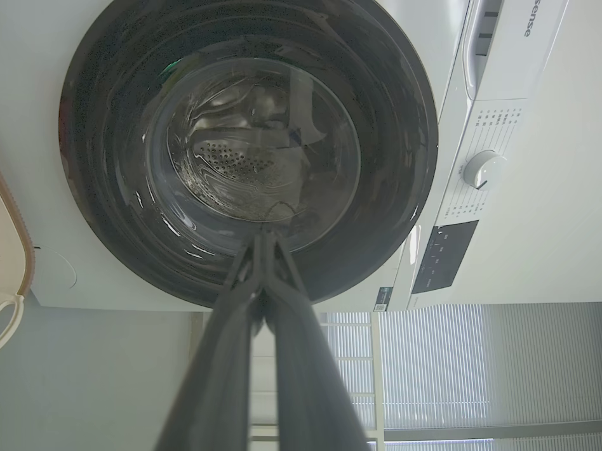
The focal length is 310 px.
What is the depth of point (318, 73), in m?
0.38
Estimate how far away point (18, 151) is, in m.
0.44
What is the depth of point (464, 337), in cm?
124.7
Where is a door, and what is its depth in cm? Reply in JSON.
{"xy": [113, 209], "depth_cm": 44.8}
